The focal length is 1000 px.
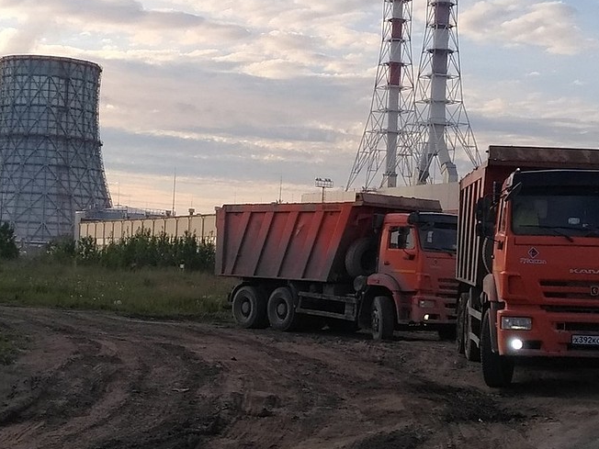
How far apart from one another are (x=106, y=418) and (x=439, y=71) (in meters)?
56.4

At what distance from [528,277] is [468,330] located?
395 centimetres

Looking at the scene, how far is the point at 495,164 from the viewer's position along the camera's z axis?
1394 cm

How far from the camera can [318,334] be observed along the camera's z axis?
2116cm

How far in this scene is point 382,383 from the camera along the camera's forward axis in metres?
12.8

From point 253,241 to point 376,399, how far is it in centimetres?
1200

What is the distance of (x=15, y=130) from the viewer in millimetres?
61687

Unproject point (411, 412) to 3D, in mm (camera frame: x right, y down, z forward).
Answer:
(1169, 1974, 10417)

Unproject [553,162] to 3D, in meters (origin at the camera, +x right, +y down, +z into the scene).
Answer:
(3.52, -0.85, 13.87)

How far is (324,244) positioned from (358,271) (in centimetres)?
103

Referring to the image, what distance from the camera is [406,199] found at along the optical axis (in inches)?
807

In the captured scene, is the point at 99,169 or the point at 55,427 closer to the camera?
the point at 55,427

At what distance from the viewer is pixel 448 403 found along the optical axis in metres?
11.1

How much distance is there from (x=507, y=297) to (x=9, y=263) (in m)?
36.5

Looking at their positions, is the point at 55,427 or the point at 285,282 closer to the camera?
the point at 55,427

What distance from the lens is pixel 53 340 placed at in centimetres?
1720

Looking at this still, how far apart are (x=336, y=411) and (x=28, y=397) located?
340 centimetres

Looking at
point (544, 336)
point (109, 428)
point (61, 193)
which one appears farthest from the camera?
point (61, 193)

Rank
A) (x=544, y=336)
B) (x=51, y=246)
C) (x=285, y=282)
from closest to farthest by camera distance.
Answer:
(x=544, y=336), (x=285, y=282), (x=51, y=246)

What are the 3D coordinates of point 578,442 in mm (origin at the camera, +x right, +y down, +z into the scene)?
(2528, 1975, 9024)

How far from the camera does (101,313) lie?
25.2 metres

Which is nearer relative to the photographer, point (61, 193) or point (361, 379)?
point (361, 379)

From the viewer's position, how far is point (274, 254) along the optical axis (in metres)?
22.3
